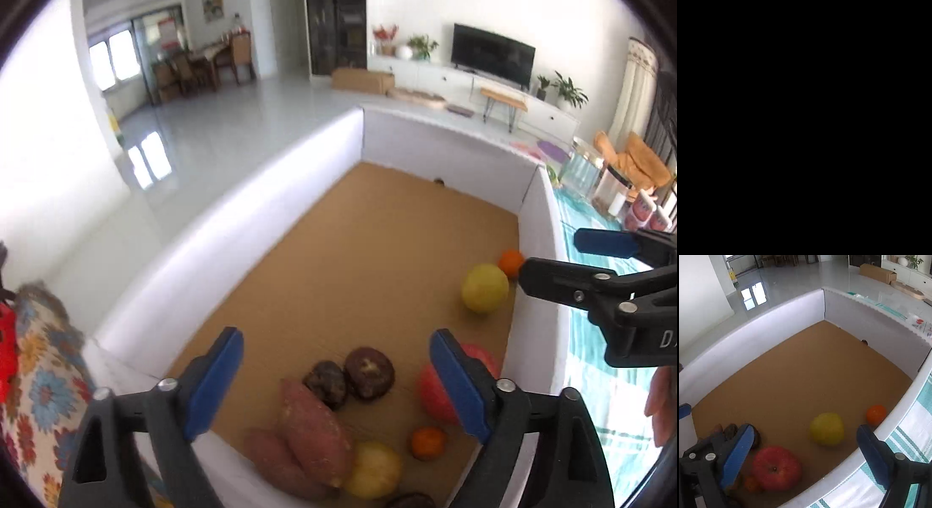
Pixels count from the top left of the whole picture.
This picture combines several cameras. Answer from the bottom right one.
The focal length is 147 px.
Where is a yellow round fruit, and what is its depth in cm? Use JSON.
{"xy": [827, 429], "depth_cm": 18.3}
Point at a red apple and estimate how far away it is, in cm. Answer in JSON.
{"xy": [776, 468], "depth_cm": 15.4}
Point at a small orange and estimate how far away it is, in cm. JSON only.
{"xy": [876, 413], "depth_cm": 19.7}
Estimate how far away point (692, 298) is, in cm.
103.5
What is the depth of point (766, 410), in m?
0.253
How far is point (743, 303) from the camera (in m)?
1.874
